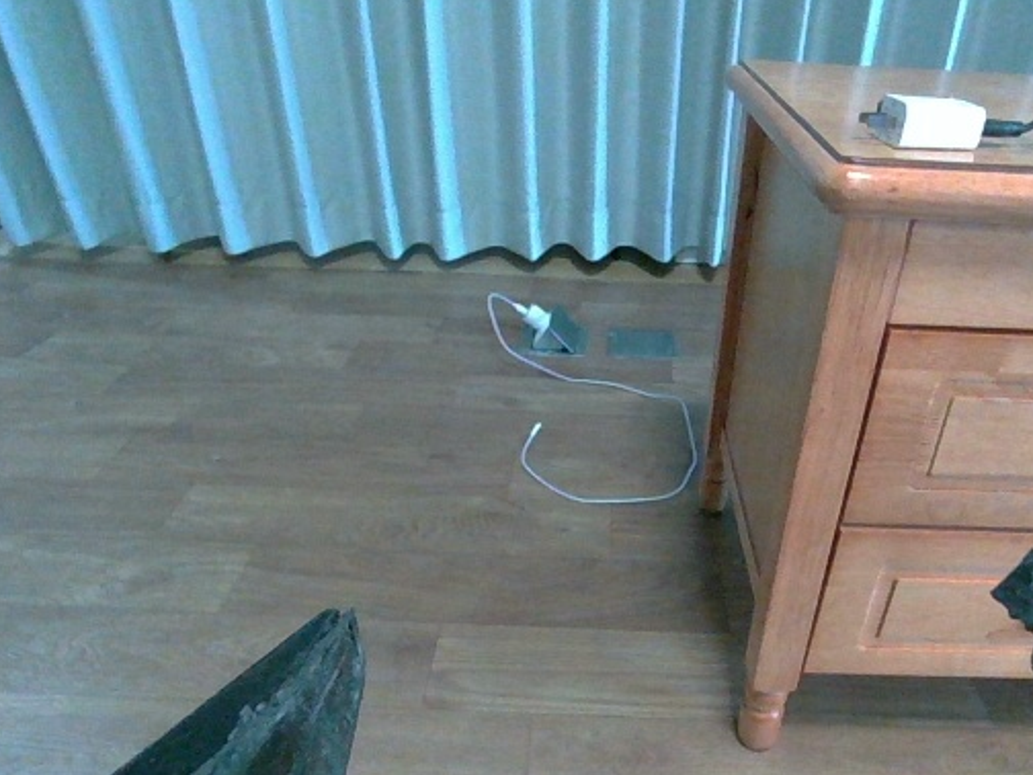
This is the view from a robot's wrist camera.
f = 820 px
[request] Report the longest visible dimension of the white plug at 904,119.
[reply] 6.7 cm
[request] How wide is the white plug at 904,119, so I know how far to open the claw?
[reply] 2.7 cm
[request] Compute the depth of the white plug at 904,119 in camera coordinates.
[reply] 44.0 cm
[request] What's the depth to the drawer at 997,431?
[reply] 52.6 cm
